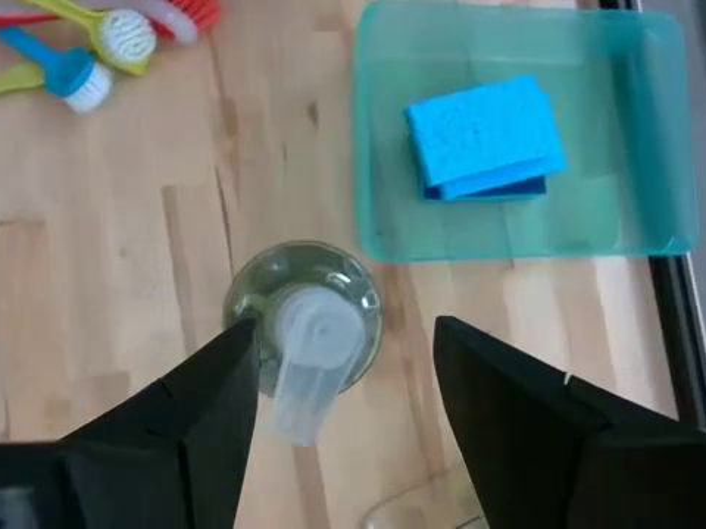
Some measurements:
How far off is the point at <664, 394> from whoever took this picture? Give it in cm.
Roughly 44 centimeters.

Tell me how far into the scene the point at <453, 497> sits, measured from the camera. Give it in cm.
I'd say 40 centimeters.

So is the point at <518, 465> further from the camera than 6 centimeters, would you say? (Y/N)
Y

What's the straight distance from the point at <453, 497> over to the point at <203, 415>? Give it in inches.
About 15 inches, straight-line.

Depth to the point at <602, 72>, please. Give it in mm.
The point at <602, 72> sits about 444 millimeters away.

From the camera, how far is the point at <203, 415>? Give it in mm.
Approximately 64 millimeters.

